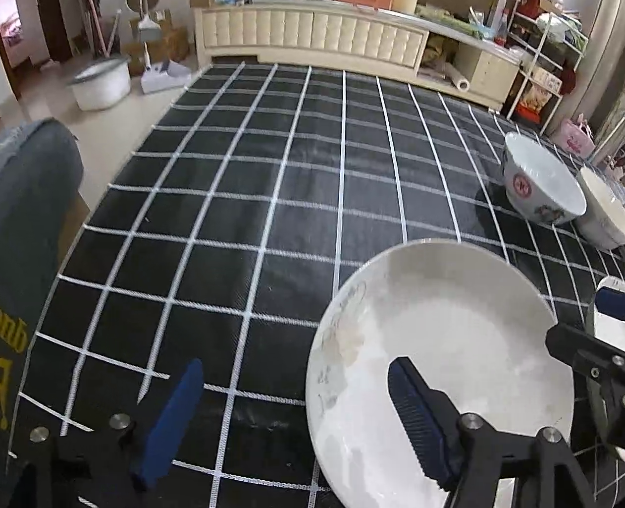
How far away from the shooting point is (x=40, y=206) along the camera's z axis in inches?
12.29

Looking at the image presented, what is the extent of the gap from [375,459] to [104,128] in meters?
1.405

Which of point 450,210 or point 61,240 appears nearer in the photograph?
point 450,210

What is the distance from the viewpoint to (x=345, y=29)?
3.802ft

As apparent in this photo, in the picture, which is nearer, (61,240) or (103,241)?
(103,241)

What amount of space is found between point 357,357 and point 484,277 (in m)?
0.097

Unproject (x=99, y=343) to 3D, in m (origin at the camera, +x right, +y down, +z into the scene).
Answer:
(-0.129, 0.052, 0.145)

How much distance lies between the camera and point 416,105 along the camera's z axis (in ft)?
1.173

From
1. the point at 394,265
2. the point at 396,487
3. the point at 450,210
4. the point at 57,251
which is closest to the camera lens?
the point at 396,487

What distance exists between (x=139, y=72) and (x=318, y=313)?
64.66 inches

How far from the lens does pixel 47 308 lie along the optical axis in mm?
149

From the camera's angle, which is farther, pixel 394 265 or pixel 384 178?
pixel 384 178

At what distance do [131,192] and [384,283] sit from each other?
0.206 m

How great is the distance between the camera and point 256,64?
0.384 meters

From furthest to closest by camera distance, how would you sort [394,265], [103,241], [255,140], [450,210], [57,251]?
[57,251] > [255,140] > [450,210] > [103,241] > [394,265]

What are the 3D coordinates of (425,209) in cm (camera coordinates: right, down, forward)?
(9.4, -3.8, 23.9)

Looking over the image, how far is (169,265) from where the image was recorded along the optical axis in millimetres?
182

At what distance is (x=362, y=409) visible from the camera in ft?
0.436

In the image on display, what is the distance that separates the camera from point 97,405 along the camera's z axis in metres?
0.124

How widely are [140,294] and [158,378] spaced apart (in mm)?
56

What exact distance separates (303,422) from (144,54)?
1.625 metres

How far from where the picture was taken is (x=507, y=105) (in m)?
1.368

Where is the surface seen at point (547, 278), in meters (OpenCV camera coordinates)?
(0.219, 0.017, 0.218)
